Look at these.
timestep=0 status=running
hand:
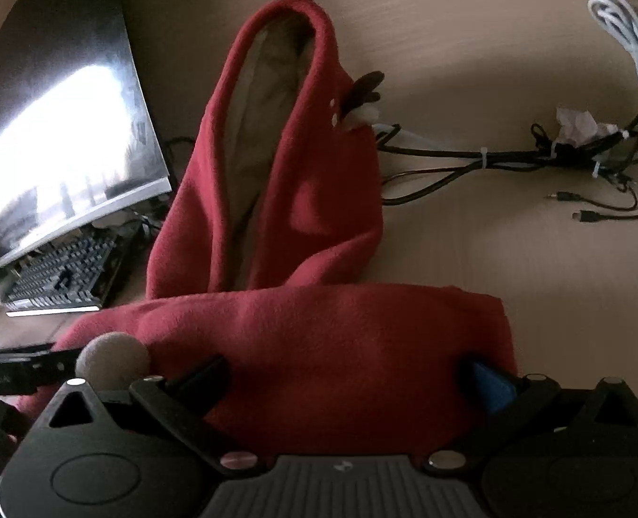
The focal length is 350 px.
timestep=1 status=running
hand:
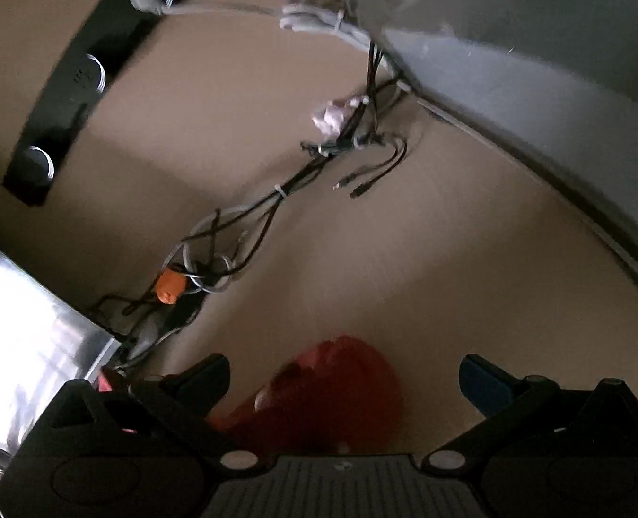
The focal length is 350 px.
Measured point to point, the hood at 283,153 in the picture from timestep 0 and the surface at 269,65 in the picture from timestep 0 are 7.1 centimeters apart.
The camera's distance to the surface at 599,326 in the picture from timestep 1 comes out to 14.6 centimeters.
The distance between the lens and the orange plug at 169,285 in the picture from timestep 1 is 48.0 centimeters.
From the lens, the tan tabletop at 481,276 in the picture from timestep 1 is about 22.0 centimeters away.
